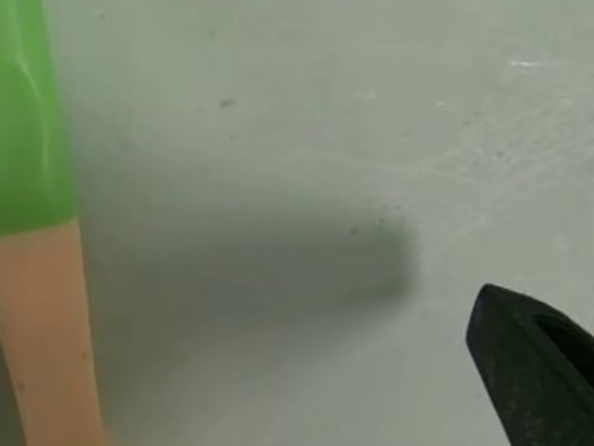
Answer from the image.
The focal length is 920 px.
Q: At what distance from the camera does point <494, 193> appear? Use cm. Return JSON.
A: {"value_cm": 14.5}
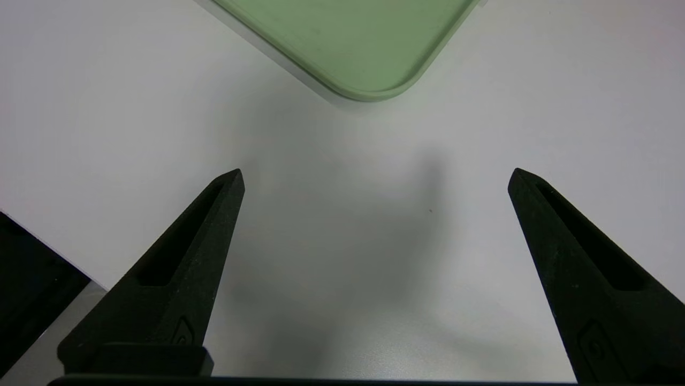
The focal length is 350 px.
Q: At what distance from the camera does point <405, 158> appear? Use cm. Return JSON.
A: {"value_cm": 18.9}
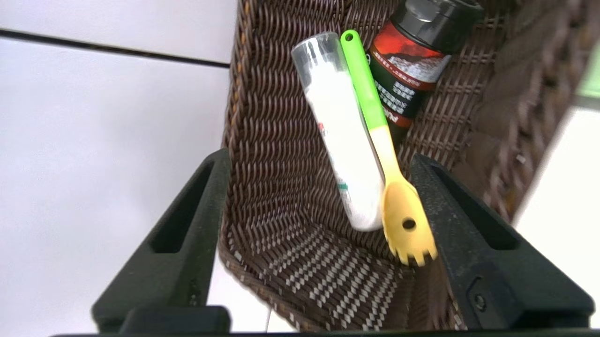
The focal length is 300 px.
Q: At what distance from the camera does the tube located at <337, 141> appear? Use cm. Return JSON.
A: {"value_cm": 22.9}
